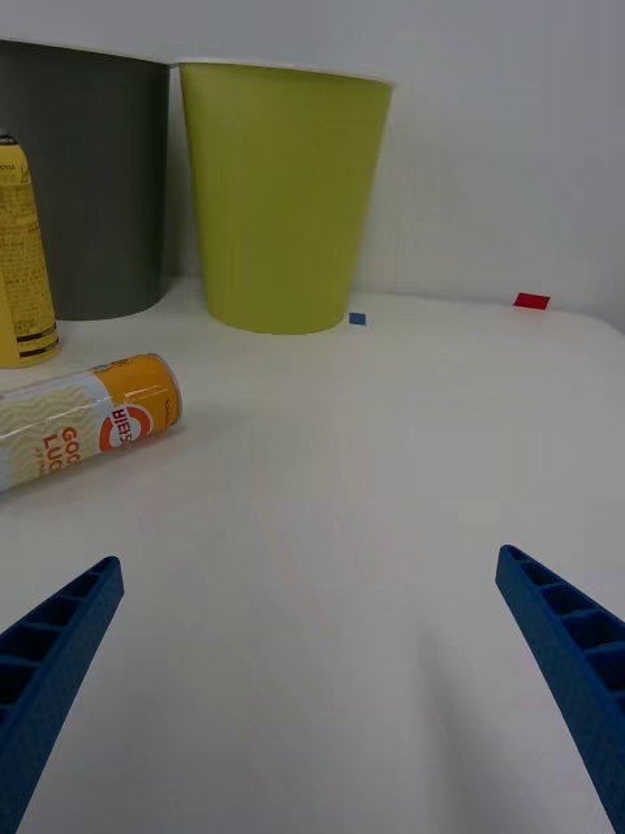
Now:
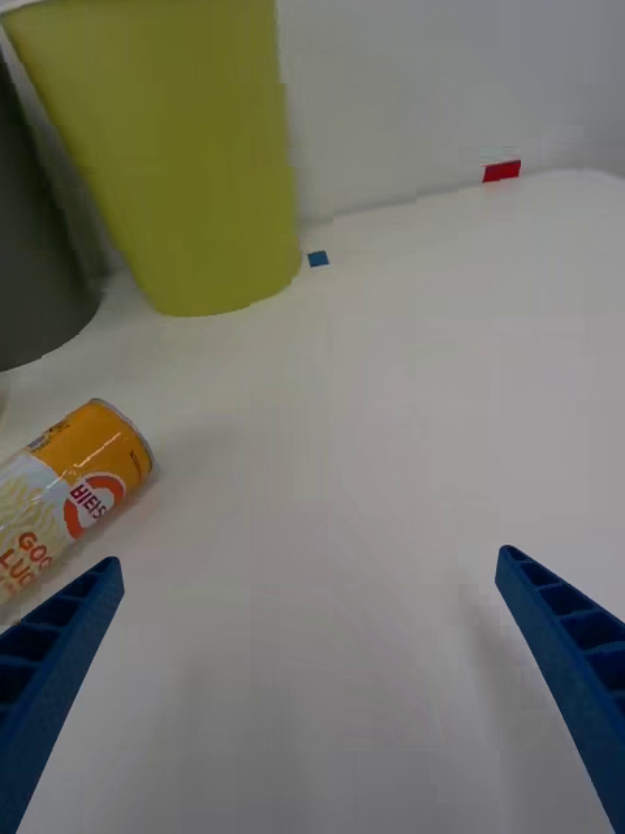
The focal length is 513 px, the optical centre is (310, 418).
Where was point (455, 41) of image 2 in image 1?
[520, 188]
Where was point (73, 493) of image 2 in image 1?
[114, 413]
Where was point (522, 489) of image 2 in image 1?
[464, 526]
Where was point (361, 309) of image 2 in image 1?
[380, 366]
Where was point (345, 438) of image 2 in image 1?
[336, 451]
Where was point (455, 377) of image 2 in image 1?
[439, 435]
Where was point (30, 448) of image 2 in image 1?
[94, 370]
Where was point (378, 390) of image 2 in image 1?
[374, 426]
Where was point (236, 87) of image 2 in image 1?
[338, 165]
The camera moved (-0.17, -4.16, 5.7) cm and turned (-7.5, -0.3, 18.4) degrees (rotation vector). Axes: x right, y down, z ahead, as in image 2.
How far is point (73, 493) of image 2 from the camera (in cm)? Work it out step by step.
Same point in image 1: (114, 413)
Lens distortion: small
Corrected for the turn = (114, 413) rotated by (7.5, 0.3, -18.4) degrees = (114, 409)
Disparity in y = 409 − 493 = -84 px
Pixels from centre = 409 − 418 = -9 px
Depth = (focal length × move down − pixels from centre × move ahead) ÷ disparity = (513 × (-4.16) − (-9) × 5.7) ÷ (-84) = (-2134.08 − (-51.3)) ÷ (-84) = -2082.78 ÷ (-84) = 24.8 cm
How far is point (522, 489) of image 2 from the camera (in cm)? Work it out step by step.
Same point in image 1: (464, 526)
Lens distortion: small
Corrected for the turn = (464, 526) rotated by (7.5, 0.3, -18.4) degrees = (480, 405)
Disparity in y = 405 − 489 = -84 px
Pixels from centre = 405 − 418 = -13 px
Depth = (focal length × move down − pixels from centre × move ahead) ÷ disparity = (513 × (-4.16) − (-13) × 5.7) ÷ (-84) = (-2134.08 − (-74.1)) ÷ (-84) = -2059.98 ÷ (-84) = 24.5 cm
